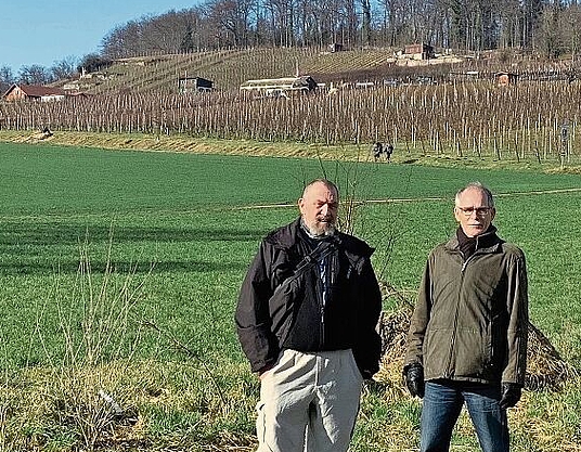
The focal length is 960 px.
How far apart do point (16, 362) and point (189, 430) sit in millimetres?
3099

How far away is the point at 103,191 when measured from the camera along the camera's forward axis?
4224cm

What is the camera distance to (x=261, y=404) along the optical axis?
483 cm

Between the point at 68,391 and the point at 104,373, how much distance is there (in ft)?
2.98

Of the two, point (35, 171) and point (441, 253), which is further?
point (35, 171)

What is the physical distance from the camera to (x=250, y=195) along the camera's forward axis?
130 feet

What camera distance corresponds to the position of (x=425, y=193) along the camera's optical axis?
40236 mm

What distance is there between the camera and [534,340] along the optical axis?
322 inches

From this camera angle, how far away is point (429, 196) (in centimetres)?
3854

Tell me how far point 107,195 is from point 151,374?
32.3 metres

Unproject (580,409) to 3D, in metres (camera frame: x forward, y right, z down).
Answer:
(7.38, 2.25, 1.42)

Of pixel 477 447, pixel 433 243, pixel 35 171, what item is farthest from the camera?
pixel 35 171

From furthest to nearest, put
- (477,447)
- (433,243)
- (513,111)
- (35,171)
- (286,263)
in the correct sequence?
1. (513,111)
2. (35,171)
3. (433,243)
4. (477,447)
5. (286,263)

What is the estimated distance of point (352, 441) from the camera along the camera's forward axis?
667 centimetres

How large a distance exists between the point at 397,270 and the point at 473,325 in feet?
42.5

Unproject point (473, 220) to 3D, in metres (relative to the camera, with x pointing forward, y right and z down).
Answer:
(4.62, 0.88, -0.03)

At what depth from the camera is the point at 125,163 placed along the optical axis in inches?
2460

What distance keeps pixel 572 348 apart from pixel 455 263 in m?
5.69

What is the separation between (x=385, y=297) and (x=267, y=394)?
13.8 feet

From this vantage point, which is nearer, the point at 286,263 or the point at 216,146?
the point at 286,263

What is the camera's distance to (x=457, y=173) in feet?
175

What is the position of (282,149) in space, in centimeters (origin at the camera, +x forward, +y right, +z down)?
(7245, -61, -579)

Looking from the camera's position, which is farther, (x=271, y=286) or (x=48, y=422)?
(x=48, y=422)
